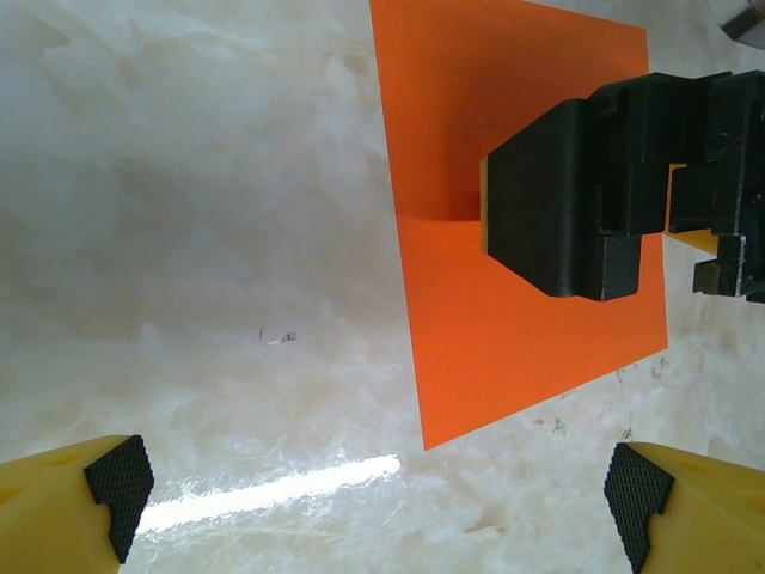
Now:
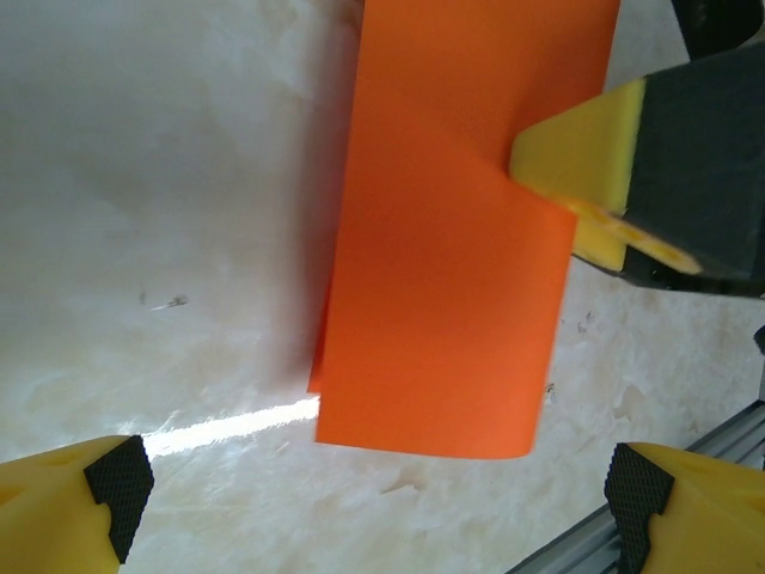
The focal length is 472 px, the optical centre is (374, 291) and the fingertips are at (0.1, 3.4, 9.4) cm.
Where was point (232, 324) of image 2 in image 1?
[332, 359]
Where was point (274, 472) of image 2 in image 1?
[366, 502]
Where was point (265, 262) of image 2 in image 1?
[361, 305]
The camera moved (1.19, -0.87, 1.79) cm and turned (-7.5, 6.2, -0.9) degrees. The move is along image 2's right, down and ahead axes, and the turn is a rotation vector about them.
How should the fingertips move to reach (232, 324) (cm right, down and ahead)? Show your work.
Match in image 1: (332, 359)
Lens distortion: small
Without the rotation = (332, 359) rotated by (7.5, -6.2, 0.9) degrees = (280, 296)
Shift in x = 280 - 232 = 48 px
Pixels from centre = 280 - 374 = -94 px
Depth = (focal length × move right - pixels from centre × move ahead) / shift = (472 × 1.19 - (-94) × 1.79) / 48 = (561.68 - (-168.26)) / 48 = 729.94 / 48 = 15.2 cm
Right of the camera = (x - centre x) × depth / focal length = (232 - 374) × 15.2 / 472 = -4.6 cm
Down from the camera = (y - centre y) × depth / focal length = (324 - 291) × 15.2 / 472 = 1.1 cm
From the fingertips = (right, down, depth) - fingertips = (-4.6, 1.1, 15.2) - (0.1, 3.4, 9.4) = (-4.7, -2.3, 5.8) cm
Would closing now pinch that exact spot? no
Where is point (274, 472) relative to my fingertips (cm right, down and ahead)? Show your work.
Match in image 1: (366, 502)
Lens distortion: small
Without the rotation = (366, 502) rotated by (7.5, -6.2, 0.9) degrees = (313, 432)
Shift in y = 432 - 472 = -40 px
Pixels from centre = 432 - 291 = 141 px
Depth = (focal length × move down - pixels from centre × move ahead) / shift = (472 × (-0.87) - 141 × 1.79) / (-40) = (-410.64 - 252.39) / (-40) = -663.03 / (-40) = 16.6 cm
Right of the camera = (x - centre x) × depth / focal length = (274 - 374) × 16.6 / 472 = -3.5 cm
Down from the camera = (y - centre y) × depth / focal length = (472 - 291) × 16.6 / 472 = 6.4 cm
From the fingertips = (right, down, depth) - fingertips = (-3.5, 6.4, 16.6) - (0.1, 3.4, 9.4) = (-3.6, 3.0, 7.2) cm
Would closing now pinch that exact spot? no
